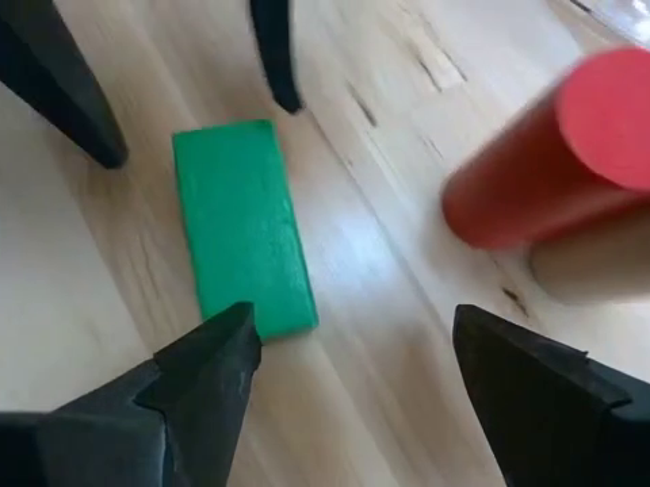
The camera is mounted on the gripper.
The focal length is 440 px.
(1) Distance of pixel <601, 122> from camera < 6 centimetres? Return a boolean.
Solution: false
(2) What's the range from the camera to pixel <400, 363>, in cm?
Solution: 12.9 centimetres
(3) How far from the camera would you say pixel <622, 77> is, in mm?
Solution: 84 millimetres
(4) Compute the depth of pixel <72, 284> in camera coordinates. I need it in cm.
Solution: 12.7 centimetres
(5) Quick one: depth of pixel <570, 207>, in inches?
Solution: 3.7 inches
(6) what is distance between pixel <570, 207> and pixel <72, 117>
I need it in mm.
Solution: 117 millimetres
